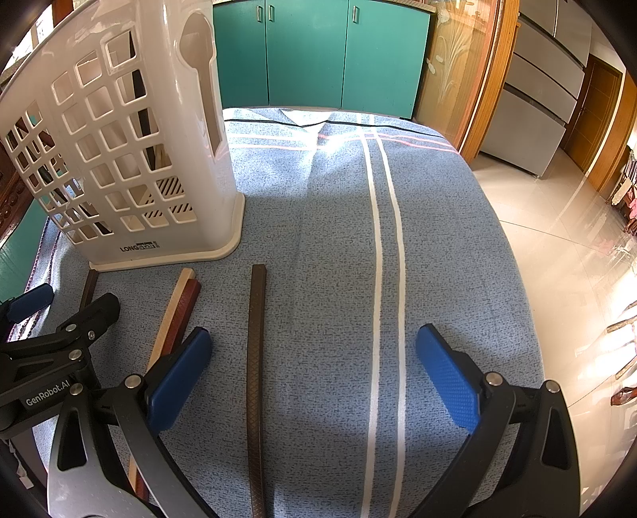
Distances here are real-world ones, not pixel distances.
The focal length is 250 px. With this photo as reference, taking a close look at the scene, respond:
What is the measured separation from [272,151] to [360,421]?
0.204 m

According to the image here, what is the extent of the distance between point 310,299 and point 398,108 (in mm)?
1420

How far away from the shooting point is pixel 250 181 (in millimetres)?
176

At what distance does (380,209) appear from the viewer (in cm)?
15.0

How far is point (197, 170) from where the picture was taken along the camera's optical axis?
98 millimetres

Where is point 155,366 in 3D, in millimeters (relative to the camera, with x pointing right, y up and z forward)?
(-59, -39, 70)

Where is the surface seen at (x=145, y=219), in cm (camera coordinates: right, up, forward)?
(-9.4, 2.2, 10.9)

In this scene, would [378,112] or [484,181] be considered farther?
[378,112]

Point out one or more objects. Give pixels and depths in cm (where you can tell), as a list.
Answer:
- blue striped cloth (358, 259): 13.3 cm
- tiled floor (557, 247)
- dark chopstick (256, 375): 9.9 cm

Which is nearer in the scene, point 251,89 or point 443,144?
point 443,144

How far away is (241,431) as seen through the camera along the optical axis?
85mm

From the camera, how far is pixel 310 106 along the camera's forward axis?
1206mm

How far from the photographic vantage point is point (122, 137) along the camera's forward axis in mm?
69

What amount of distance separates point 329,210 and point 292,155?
0.072m

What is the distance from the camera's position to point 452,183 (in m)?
0.160

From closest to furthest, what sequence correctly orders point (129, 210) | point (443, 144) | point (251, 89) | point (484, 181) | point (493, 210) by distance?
point (129, 210) → point (493, 210) → point (443, 144) → point (484, 181) → point (251, 89)

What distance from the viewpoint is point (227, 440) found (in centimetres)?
8.2

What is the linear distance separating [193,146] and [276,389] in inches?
4.44
